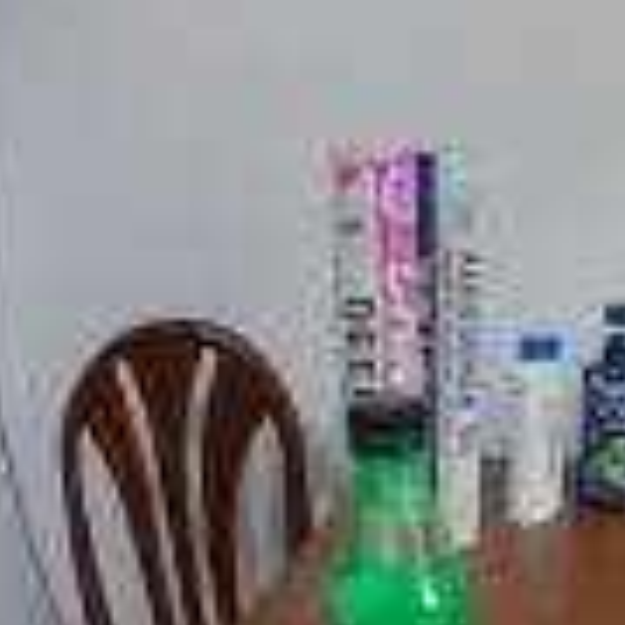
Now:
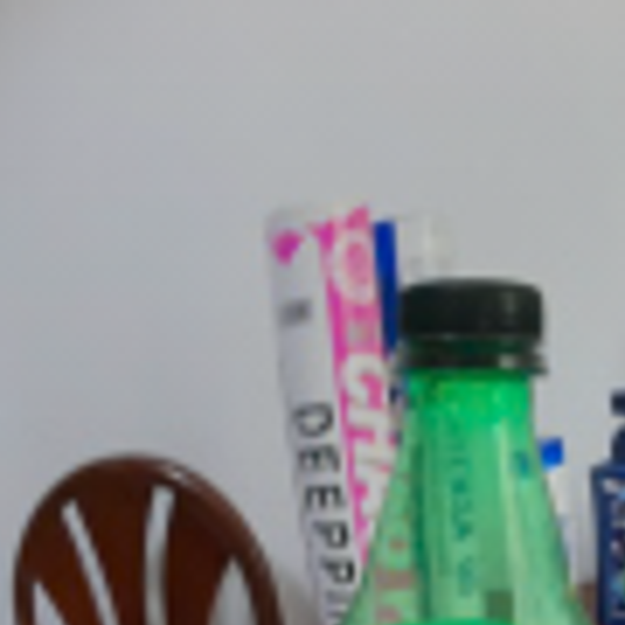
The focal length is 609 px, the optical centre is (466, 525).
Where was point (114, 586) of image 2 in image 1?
[157, 436]
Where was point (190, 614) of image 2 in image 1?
[225, 461]
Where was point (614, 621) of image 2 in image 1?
[590, 495]
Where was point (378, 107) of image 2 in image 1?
[430, 30]
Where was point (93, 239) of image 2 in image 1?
[153, 126]
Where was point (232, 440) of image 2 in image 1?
[273, 311]
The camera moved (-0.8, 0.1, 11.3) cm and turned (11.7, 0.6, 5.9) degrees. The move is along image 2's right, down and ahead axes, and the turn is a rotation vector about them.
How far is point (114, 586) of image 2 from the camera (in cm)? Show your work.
Same point in image 1: (157, 436)
Lens distortion: too large to triangulate
Depth by eye: about 67.5 cm
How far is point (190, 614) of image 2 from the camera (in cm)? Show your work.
Same point in image 1: (225, 461)
Lens distortion: too large to triangulate
Depth by eye: about 68.8 cm
